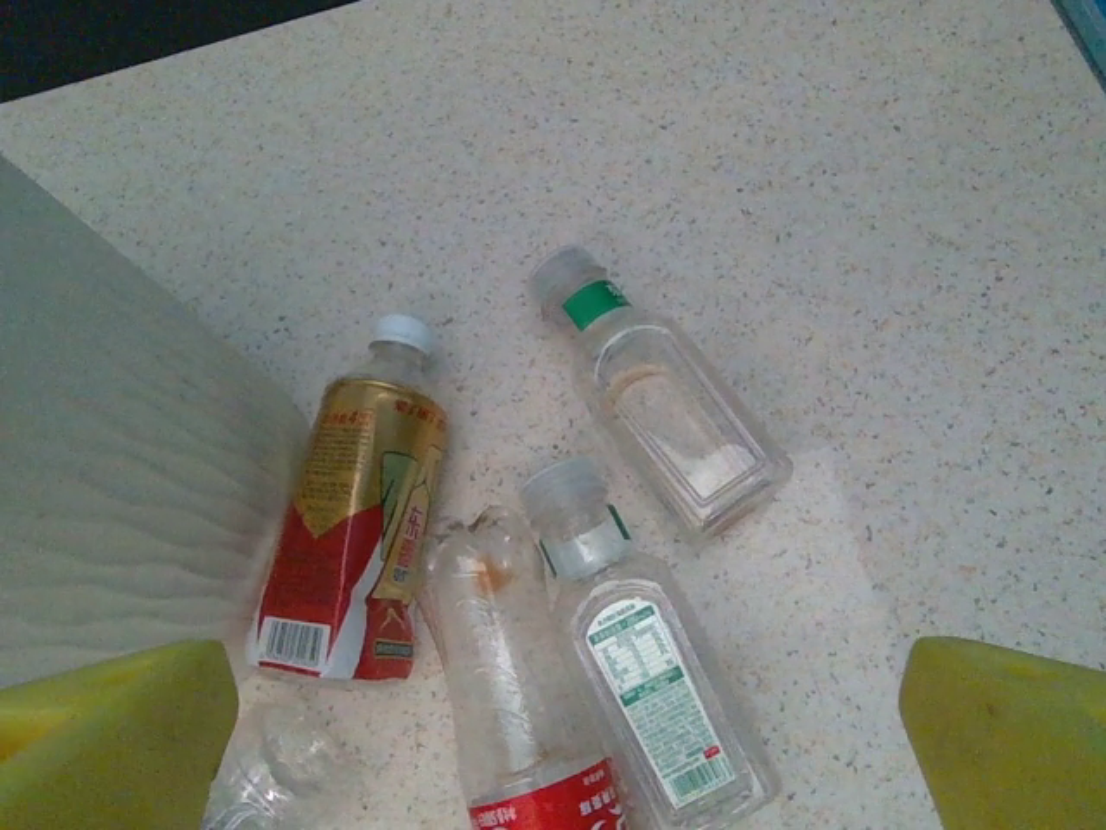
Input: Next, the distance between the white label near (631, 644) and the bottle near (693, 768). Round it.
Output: Approximately 5cm.
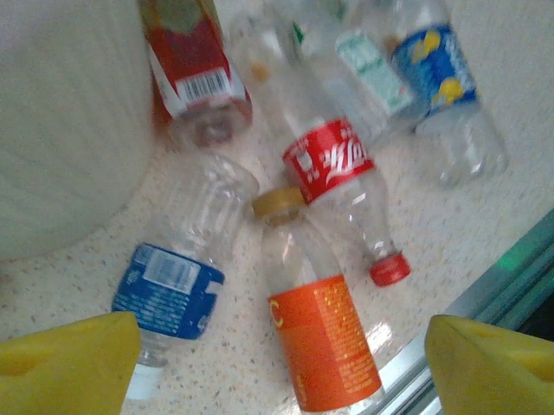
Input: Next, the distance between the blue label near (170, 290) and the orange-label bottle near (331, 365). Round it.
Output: Approximately 11cm.
